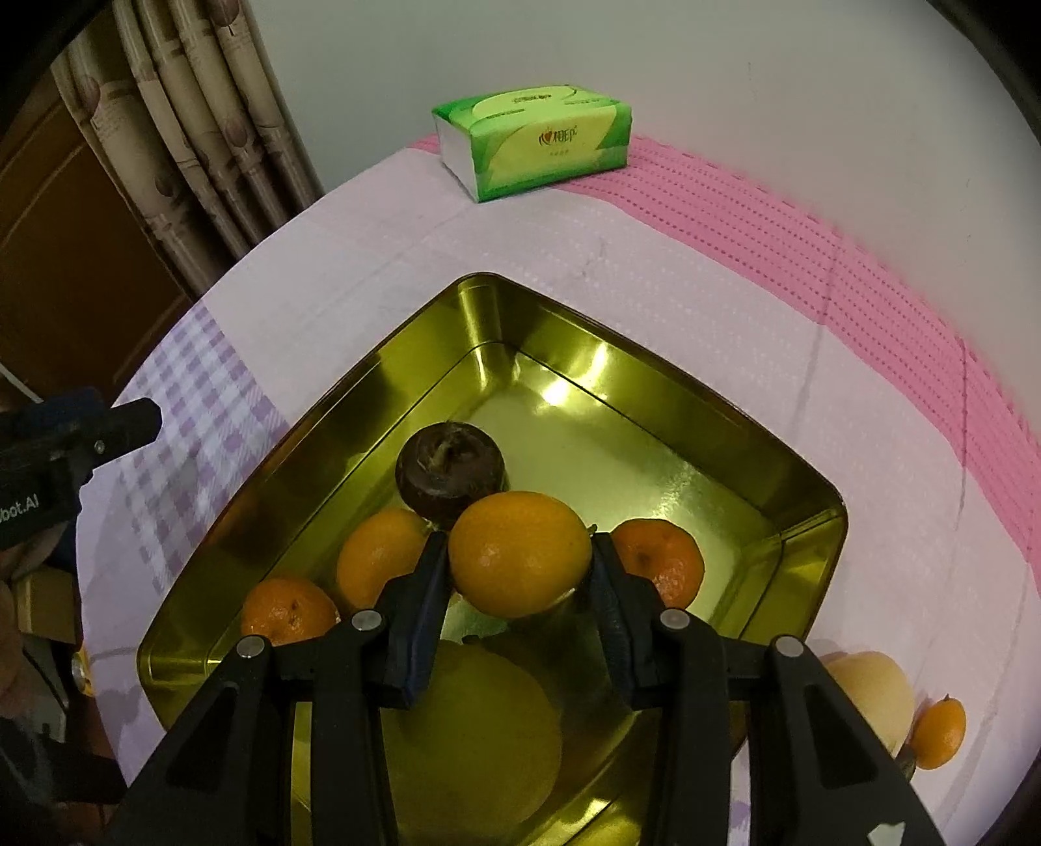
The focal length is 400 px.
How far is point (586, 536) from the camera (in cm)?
10.6
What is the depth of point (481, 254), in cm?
22.1
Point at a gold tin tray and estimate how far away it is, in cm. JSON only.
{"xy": [650, 365], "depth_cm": 12.9}
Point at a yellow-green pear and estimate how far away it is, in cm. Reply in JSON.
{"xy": [468, 735], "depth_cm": 7.6}
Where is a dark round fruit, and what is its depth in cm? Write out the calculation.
Location: (449, 472)
Opposite edges: (404, 502), (491, 438)
Apparent size = √((491 - 404)² + (502 - 438)²) = 108 px
Actual size ≈ 4.0 cm
Depth = focal length · actual size / apparent size = 400 · 4.0 / 108 = 14.8 cm
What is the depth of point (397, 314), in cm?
20.4
